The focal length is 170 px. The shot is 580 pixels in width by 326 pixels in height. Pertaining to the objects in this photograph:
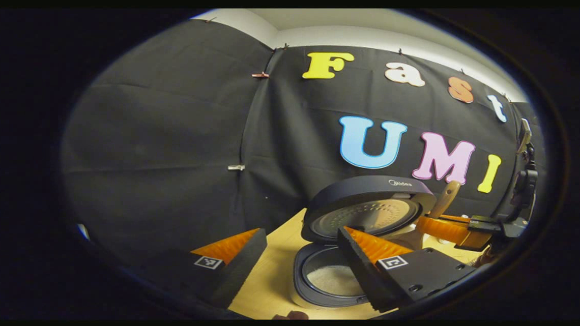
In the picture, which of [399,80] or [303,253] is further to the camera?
[399,80]

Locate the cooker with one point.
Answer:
[364, 215]

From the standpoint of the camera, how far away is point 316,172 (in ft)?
2.74

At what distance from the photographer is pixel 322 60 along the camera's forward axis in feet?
2.40

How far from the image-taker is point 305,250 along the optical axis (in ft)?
1.03

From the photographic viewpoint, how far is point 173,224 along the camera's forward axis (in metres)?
0.64

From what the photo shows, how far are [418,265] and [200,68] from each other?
92.5 cm

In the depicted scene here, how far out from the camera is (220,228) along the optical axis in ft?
3.05

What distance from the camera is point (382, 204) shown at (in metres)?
0.24

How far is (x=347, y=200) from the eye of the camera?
0.19 m

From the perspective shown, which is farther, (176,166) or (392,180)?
(176,166)

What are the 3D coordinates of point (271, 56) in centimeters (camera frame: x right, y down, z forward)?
(-14.3, -81.3, 86.8)

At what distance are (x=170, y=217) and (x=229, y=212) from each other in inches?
16.30

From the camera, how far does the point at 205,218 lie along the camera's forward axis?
82.4 cm

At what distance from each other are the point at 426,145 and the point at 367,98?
40.1 cm

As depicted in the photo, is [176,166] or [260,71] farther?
[260,71]

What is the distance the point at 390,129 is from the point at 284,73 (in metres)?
0.70

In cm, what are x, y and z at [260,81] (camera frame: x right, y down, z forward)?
(-19.1, -57.5, 87.7)
